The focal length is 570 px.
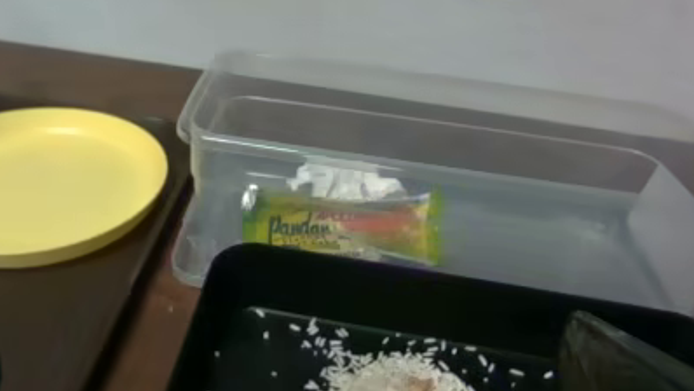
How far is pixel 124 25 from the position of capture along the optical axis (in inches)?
22.70

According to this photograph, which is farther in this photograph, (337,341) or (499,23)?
(499,23)

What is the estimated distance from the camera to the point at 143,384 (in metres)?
0.27

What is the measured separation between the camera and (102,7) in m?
0.57

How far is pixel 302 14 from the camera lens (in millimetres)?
563

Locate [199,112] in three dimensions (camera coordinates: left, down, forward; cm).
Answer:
(8.2, -4.6, 30.5)

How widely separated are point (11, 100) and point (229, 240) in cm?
27.6

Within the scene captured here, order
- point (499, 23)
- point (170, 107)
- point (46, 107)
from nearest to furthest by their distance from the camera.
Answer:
point (46, 107) → point (170, 107) → point (499, 23)

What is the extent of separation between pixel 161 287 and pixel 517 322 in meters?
0.20

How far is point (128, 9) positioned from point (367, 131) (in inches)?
12.97

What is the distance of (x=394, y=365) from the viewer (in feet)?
1.00

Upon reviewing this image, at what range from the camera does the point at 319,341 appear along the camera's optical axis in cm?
31.2

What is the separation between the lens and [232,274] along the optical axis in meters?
0.31

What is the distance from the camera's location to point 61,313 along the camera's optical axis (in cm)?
29.3

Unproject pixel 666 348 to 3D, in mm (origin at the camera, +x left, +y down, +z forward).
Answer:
(-162, 78, 321)

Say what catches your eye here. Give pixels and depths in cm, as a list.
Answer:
- plate (27, 184): 37.4 cm

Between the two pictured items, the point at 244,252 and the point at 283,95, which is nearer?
the point at 244,252

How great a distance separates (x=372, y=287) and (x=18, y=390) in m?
0.18
